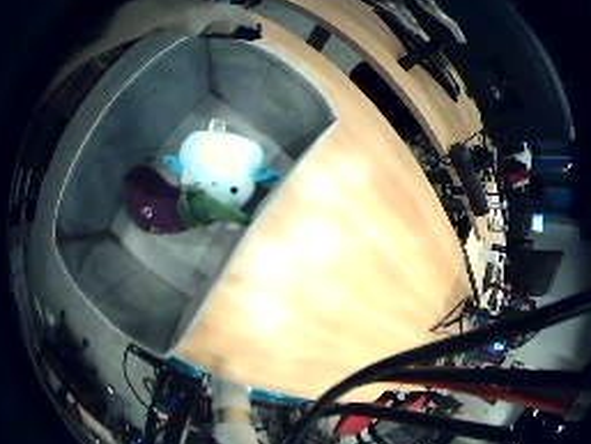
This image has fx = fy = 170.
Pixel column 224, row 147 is 93 mm above the work surface.
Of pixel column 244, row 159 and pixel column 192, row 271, pixel column 244, row 159 is higher.
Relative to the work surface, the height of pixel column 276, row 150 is 15 mm.
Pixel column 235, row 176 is 92 mm above the work surface.
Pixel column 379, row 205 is 0 mm above the work surface.
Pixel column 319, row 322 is 0 mm above the work surface.
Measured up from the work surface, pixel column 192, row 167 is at 84 mm.
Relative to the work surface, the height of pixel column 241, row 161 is 92 mm.
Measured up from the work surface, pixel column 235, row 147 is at 93 mm.
